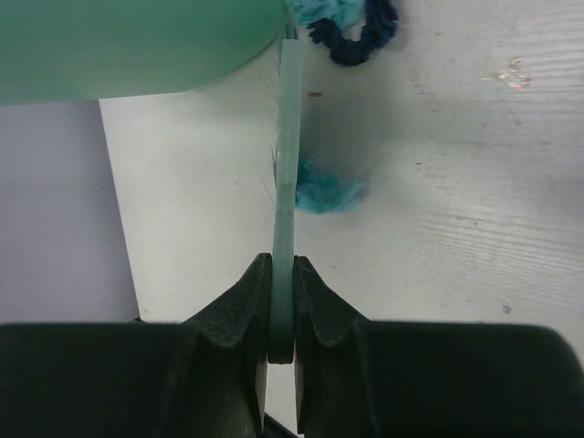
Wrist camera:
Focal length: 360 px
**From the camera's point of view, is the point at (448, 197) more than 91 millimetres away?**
Yep.

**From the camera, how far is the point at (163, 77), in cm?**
Approximately 26.0 centimetres.

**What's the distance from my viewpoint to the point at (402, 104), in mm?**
Approximately 217 millimetres.

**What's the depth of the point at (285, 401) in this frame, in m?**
Approximately 0.382 metres.

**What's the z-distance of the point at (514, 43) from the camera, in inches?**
Approximately 6.8 inches.

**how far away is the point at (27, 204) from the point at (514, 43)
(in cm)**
Approximately 59.1 centimetres.

